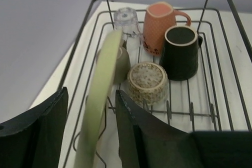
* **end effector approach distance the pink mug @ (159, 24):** 20 cm
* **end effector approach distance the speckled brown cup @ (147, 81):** 11 cm
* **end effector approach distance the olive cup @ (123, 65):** 15 cm
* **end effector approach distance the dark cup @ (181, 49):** 14 cm
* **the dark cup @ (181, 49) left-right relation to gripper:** Right
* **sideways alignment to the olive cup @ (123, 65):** Right: 5 cm
